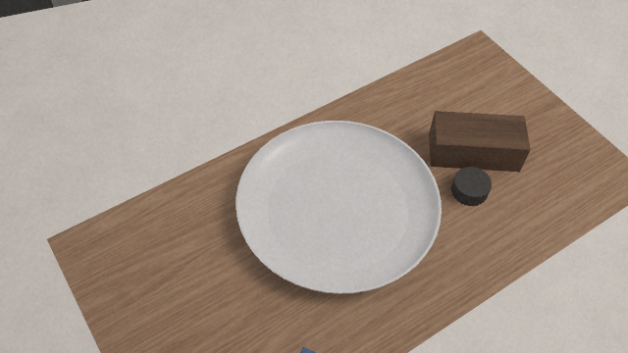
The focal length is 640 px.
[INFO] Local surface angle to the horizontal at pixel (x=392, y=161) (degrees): 21°
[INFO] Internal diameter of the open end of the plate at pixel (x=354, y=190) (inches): 8.3 inches
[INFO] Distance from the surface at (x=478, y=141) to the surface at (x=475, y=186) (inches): 2.0 inches
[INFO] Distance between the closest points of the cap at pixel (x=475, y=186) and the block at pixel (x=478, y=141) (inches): 0.4 inches
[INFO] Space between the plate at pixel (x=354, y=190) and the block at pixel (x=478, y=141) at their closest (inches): 0.6 inches
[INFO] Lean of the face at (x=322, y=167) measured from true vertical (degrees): 90°
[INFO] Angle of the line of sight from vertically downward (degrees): 35°
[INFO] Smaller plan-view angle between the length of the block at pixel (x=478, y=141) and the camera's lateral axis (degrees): 4°
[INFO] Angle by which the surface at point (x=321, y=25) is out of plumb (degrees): 90°
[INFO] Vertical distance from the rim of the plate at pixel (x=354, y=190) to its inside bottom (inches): 0.8 inches
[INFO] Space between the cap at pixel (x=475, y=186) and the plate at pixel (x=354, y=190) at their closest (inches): 0.9 inches
